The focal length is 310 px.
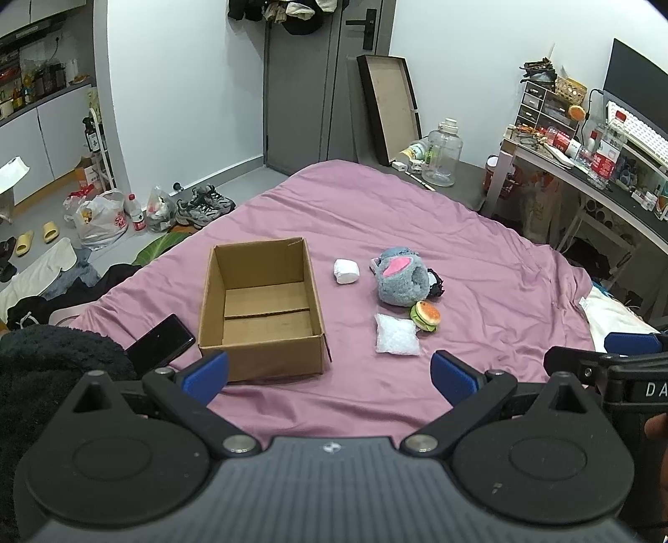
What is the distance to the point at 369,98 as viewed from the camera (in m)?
0.928

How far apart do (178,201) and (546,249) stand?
152.5cm

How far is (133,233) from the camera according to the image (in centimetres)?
132.4

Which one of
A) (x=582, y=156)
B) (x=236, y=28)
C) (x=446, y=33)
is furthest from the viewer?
(x=236, y=28)

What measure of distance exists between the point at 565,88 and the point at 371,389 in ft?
3.573

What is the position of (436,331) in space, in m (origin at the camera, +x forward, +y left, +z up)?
(0.480, -0.172, -0.087)

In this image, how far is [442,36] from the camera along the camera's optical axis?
91.5 cm

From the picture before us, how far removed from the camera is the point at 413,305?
50.5cm

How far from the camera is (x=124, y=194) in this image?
1.291 meters

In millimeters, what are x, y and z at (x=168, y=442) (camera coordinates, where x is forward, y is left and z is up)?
(54, 35, -36)

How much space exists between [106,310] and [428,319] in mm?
559

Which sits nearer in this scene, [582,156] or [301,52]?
[582,156]

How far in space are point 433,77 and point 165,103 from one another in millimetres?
1224

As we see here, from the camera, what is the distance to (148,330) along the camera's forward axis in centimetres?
46.3

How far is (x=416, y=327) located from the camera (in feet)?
1.527

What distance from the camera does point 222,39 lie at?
117.9cm

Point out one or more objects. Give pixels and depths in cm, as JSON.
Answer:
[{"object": "black phone", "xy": [161, 345], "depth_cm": 44.0}, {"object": "grey plush toy", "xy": [401, 280], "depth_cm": 47.6}, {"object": "empty cardboard box", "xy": [261, 307], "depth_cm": 50.8}, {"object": "burger squishy", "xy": [426, 316], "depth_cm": 46.0}, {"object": "white soft block", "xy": [347, 272], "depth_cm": 54.6}, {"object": "purple bedsheet", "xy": [480, 259], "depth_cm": 63.4}]

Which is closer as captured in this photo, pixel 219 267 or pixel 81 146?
pixel 219 267
